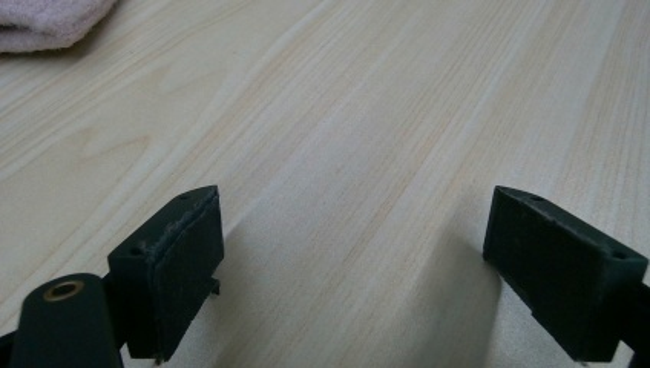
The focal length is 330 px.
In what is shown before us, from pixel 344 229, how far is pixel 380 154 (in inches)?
1.25

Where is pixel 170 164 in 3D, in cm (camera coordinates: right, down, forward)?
(-5.5, -0.7, 11.8)

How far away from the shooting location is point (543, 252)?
0.072 m

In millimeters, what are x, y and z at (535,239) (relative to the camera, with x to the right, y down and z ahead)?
(47, 12, 74)

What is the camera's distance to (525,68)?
0.140m

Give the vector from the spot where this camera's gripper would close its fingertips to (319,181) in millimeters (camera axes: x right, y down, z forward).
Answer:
(-11, -8, 1)

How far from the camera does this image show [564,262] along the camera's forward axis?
0.066 metres

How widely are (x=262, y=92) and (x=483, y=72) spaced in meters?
0.092

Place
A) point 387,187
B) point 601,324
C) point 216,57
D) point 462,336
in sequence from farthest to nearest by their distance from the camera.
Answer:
point 216,57
point 387,187
point 462,336
point 601,324

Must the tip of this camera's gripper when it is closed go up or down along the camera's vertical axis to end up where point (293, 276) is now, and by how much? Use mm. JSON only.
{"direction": "down", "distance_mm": 20}

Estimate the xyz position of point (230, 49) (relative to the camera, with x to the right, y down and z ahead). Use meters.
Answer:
(-0.041, -0.059, 0.145)

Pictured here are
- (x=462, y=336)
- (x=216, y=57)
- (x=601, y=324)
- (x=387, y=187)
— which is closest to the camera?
(x=601, y=324)

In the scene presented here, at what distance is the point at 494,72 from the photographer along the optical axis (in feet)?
0.456

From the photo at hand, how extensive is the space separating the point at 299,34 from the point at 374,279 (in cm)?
11.2

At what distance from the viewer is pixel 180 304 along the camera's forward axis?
0.067m

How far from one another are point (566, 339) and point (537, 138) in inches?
3.17

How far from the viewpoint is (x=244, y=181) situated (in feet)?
0.376

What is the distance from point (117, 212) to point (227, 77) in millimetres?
67

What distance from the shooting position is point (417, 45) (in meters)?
0.146

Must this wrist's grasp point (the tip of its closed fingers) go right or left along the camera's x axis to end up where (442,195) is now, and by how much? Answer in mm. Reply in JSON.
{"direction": "right", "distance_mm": 30}

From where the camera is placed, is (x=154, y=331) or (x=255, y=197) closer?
(x=154, y=331)

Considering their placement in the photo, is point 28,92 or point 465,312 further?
point 28,92

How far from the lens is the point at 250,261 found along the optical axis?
102 millimetres

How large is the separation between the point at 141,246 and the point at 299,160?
6.6cm

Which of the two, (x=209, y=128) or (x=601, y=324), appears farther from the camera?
(x=209, y=128)

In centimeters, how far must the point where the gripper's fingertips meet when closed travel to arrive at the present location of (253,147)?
4.2

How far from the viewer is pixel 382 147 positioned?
12.1cm
